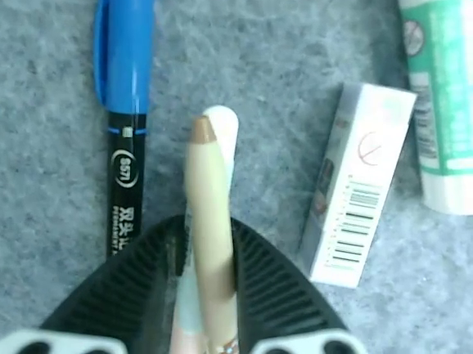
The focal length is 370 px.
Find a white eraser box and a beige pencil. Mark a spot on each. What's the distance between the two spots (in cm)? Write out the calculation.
White eraser box: pixel (358, 183), depth ≈ 10.3 cm
Beige pencil: pixel (210, 183), depth ≈ 9.5 cm
Offset across the image ≈ 4.1 cm
Depth offset = 10.3 − 9.5 = 0.8 cm
Total distance = √(offset across the image² + depth offset²) = √(4.1² + 0.8²) = 4.2 cm
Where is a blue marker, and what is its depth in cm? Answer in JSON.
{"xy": [124, 52], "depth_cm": 9.7}
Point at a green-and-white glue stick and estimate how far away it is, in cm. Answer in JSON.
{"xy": [439, 85], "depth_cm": 9.8}
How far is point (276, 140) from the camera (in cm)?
11.5
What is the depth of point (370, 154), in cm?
10.1
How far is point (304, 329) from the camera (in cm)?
8.0
